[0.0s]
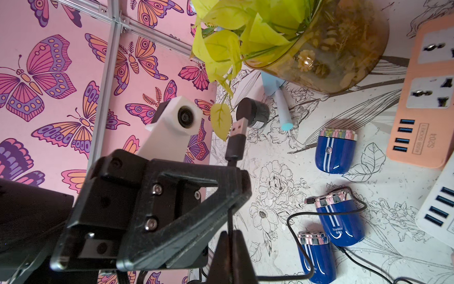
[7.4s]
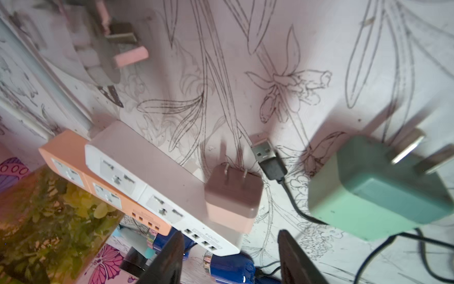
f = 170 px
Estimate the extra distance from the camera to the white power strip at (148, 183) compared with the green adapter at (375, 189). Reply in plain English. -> The gap is 7.1 centimeters.
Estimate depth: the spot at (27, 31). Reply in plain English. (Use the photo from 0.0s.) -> Depth: 52.8 centimeters.
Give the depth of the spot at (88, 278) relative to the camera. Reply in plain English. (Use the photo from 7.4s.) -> I'd estimate 67.8 centimeters.
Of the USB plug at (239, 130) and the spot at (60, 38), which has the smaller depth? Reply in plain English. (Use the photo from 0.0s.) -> Pretty sure it's the USB plug at (239, 130).
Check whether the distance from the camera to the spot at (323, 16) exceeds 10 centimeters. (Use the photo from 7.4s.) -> no
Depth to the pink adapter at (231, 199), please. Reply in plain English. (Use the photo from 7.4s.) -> It's roughly 12.3 centimeters from the lens.
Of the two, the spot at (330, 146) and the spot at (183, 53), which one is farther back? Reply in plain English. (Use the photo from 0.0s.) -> Looks like the spot at (183, 53).
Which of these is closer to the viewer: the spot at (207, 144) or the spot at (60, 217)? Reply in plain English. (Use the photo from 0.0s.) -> It looks like the spot at (60, 217) is nearer.
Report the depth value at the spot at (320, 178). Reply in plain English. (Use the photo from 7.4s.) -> I'd say 9.8 centimeters.
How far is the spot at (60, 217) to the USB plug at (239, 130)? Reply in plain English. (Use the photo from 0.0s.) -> Roughly 16.5 centimeters in a straight line.
